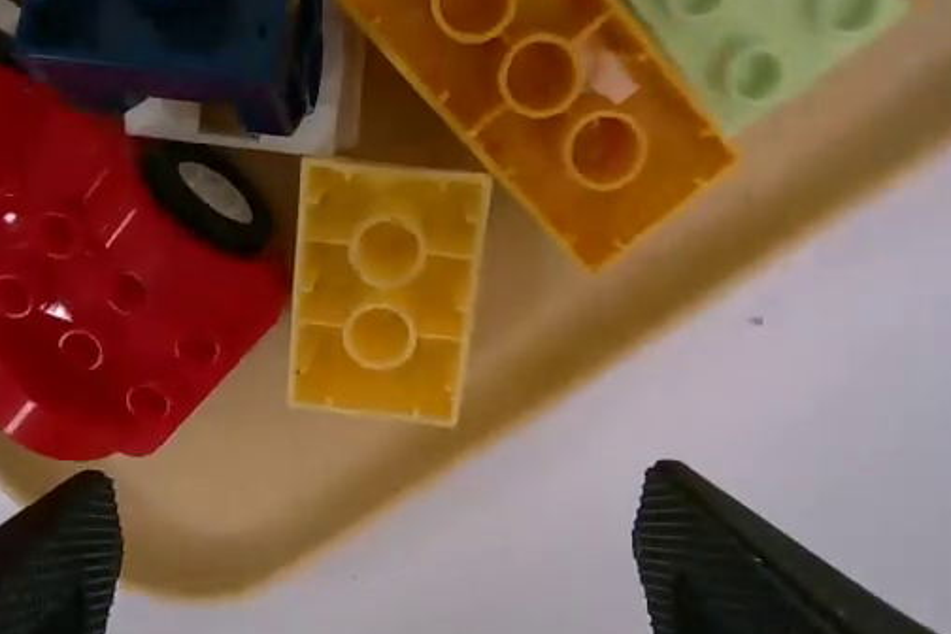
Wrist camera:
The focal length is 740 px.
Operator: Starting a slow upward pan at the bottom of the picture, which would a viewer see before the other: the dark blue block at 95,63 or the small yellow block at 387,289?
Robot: The small yellow block.
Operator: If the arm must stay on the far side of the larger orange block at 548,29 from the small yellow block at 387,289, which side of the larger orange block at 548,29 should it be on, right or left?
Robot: Right.
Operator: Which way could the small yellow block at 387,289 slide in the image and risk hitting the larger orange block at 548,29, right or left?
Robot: Right.
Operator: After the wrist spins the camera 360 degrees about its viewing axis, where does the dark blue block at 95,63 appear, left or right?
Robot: Left.
